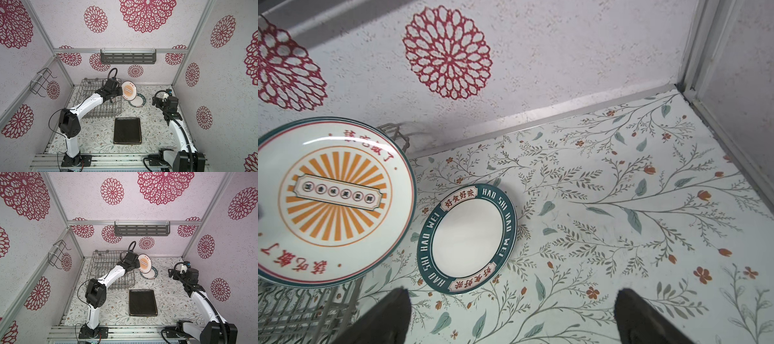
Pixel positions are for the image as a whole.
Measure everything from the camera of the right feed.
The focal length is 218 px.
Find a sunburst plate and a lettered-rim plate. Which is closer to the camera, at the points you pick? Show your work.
Sunburst plate: pixel (319, 201), depth ≈ 25.1 cm
Lettered-rim plate: pixel (467, 238), depth ≈ 38.1 cm
Comparison: 25.1 < 38.1
Closer to the camera: sunburst plate
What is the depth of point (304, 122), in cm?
24.7
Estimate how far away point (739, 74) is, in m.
0.351
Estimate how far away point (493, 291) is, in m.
0.322
